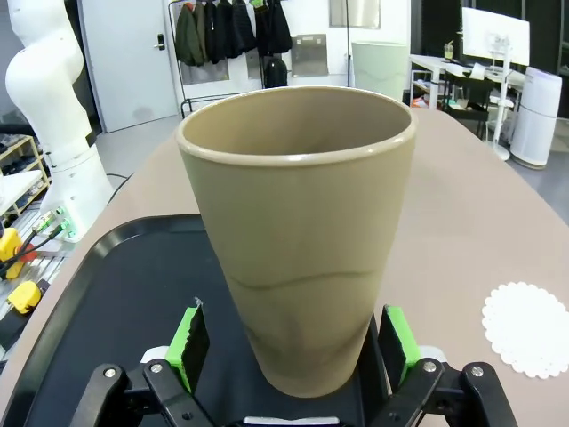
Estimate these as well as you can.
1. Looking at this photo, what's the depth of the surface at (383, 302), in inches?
Approximately 9.3 in.
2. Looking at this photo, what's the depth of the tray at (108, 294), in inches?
Approximately 10.0 in.
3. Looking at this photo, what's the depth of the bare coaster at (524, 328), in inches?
Approximately 7.7 in.
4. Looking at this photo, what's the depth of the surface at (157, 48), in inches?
Approximately 127.0 in.
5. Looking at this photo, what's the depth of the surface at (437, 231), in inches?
Approximately 11.9 in.
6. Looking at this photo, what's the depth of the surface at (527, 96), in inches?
Approximately 79.2 in.
